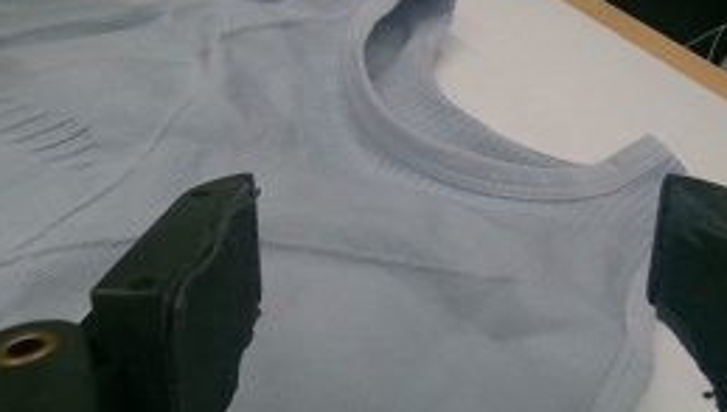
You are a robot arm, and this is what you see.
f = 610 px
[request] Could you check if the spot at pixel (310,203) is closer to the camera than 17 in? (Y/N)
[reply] Y
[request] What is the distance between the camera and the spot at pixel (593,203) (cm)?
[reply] 27 cm
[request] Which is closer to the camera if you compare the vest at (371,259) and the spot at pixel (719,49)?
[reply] The vest at (371,259)
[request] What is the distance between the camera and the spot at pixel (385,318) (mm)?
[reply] 202 mm
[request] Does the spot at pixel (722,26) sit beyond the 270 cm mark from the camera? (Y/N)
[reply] N
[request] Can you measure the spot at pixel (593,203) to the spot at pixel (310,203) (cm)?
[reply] 13 cm
